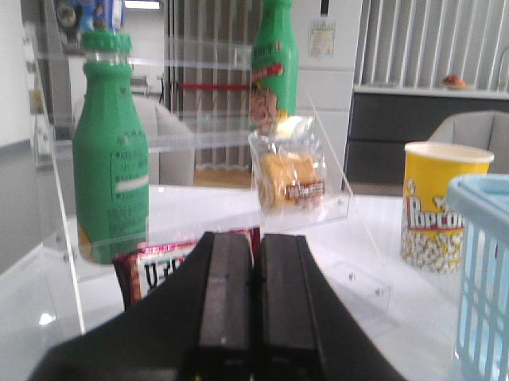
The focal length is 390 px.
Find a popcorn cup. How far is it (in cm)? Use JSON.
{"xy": [432, 228], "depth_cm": 56.9}
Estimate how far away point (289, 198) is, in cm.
47.2
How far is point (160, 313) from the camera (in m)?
0.075
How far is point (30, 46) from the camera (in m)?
0.416
